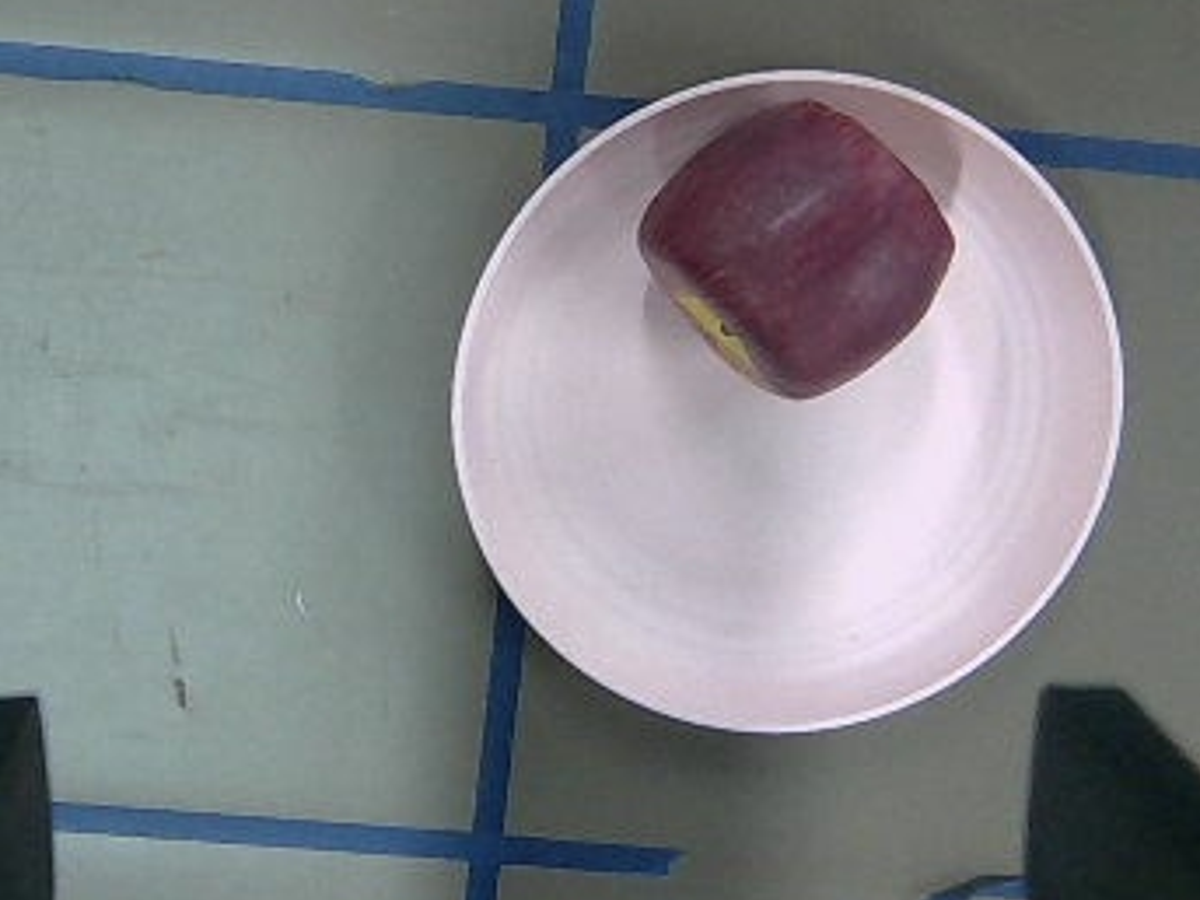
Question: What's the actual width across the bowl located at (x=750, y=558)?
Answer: 0.197 metres.

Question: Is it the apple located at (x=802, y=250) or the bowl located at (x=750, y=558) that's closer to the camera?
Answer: The apple.

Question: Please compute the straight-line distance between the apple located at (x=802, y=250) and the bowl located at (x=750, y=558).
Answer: 0.127 metres.

